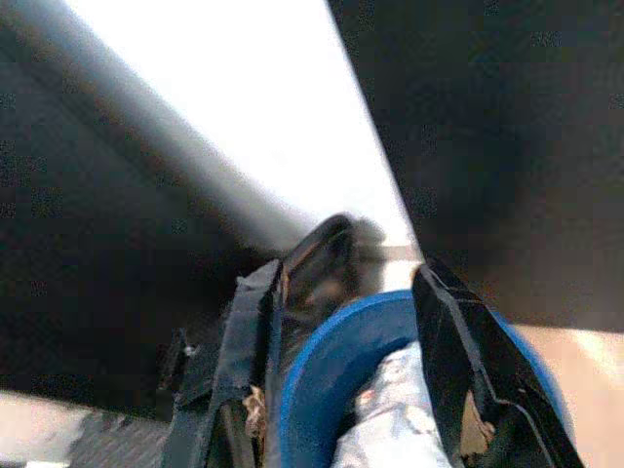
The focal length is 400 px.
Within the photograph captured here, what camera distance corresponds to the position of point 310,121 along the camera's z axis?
21.60 inches

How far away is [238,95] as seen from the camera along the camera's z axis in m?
0.541

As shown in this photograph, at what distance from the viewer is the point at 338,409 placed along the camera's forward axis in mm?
546

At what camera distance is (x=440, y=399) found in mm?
82

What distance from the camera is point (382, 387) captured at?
1.770 ft

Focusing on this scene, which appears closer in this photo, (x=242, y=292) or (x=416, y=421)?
(x=242, y=292)

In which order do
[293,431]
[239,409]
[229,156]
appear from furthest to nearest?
[229,156], [293,431], [239,409]

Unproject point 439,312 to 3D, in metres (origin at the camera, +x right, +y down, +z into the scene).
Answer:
(0.026, 0.017, 0.081)

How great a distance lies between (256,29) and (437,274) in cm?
41.7

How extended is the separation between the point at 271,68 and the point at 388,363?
42.3cm

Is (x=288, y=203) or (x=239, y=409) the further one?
(x=288, y=203)

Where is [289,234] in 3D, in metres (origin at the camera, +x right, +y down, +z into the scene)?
(-0.053, 0.012, 0.903)

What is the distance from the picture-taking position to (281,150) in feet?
2.101

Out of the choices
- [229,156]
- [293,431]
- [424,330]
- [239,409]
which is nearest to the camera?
[239,409]

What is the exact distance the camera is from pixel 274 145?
0.634 metres

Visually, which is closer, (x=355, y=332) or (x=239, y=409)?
(x=239, y=409)

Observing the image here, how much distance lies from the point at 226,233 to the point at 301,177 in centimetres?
22.6

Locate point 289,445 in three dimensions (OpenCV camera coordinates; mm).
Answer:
(-26, 241, 440)

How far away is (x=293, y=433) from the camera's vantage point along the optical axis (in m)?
0.452

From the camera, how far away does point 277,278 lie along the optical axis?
0.285 ft

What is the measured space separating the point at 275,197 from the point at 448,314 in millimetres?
724

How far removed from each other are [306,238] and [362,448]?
0.312m

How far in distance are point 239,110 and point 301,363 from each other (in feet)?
1.180
